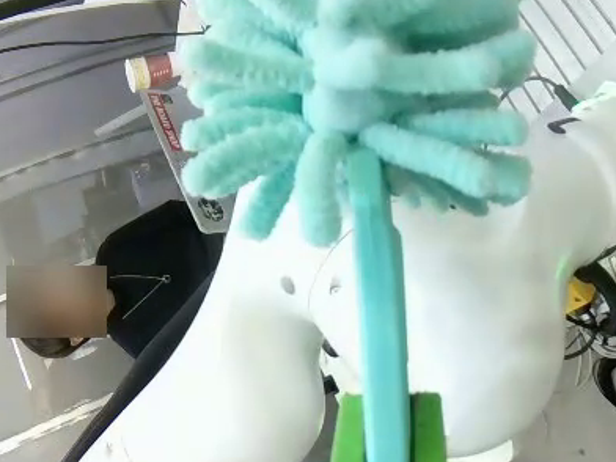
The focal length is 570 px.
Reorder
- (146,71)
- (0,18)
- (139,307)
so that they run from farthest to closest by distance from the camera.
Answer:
(139,307) > (146,71) > (0,18)

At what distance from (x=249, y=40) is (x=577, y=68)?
52.4 cm

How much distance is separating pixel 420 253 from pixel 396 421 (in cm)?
19.9

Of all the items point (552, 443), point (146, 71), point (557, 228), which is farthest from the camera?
point (552, 443)

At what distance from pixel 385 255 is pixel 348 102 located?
0.033m

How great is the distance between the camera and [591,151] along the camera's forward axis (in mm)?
375

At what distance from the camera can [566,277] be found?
349 millimetres

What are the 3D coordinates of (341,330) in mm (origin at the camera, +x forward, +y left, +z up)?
(311, -18, -55)

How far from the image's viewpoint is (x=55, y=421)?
8.067ft

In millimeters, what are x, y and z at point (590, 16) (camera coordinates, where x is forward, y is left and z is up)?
(500, -279, 228)

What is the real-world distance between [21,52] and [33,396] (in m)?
2.070

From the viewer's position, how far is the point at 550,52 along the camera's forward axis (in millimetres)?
563

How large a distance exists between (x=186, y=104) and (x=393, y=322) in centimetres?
107.7

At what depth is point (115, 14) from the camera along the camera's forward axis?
3462 millimetres

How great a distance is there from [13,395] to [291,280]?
2655mm

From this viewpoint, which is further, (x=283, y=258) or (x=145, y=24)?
(x=145, y=24)

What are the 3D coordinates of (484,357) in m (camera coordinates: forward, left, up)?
(0.299, -0.098, -0.070)

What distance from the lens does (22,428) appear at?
237.8 cm

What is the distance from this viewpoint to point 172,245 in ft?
5.559

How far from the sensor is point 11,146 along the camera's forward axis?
2.913 metres

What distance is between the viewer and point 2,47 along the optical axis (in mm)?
3103

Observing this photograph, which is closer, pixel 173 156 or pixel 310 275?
pixel 310 275
